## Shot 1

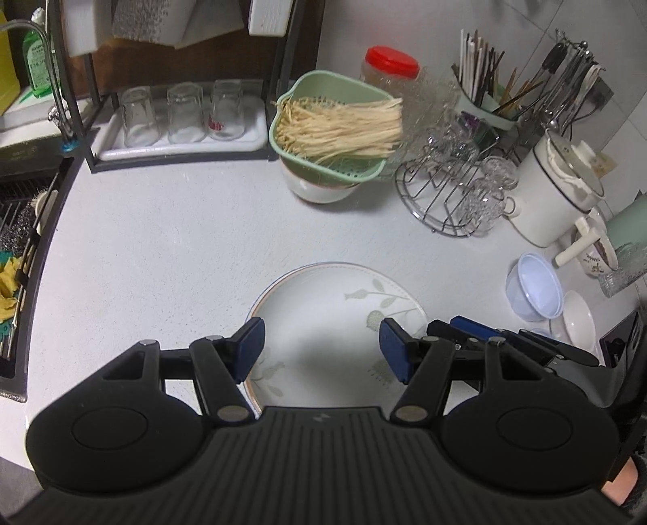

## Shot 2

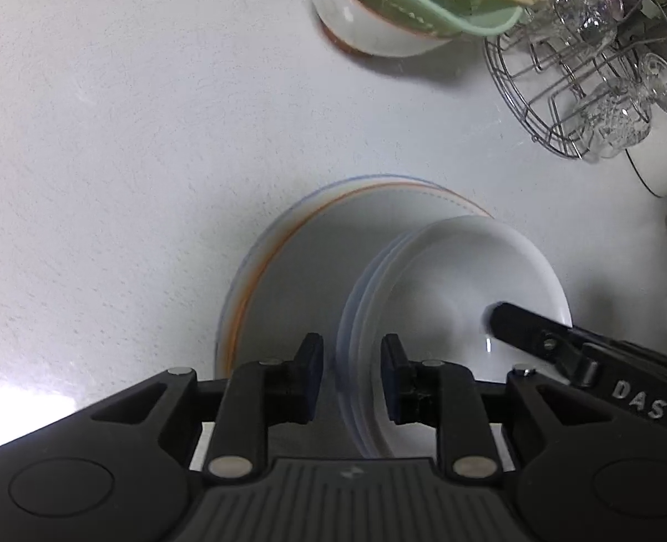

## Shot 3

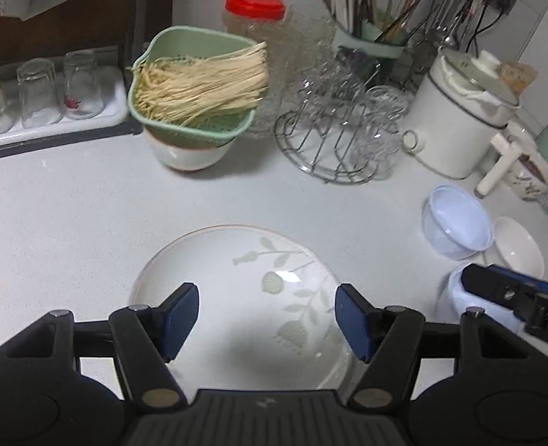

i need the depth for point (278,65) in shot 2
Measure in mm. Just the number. 241
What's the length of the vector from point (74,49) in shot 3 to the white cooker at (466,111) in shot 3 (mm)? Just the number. 580
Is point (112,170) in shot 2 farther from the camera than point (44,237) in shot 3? No
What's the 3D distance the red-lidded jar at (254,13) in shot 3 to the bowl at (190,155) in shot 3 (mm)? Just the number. 248
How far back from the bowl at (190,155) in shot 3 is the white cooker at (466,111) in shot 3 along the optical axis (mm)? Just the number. 116
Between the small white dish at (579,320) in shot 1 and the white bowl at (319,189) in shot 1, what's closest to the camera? white bowl
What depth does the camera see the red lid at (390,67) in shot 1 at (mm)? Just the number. 400
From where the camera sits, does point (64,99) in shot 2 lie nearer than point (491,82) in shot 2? Yes
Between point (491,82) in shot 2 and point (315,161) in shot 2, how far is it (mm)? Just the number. 201
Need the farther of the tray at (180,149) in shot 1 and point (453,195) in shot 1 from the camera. point (453,195) in shot 1
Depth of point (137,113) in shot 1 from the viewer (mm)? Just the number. 359
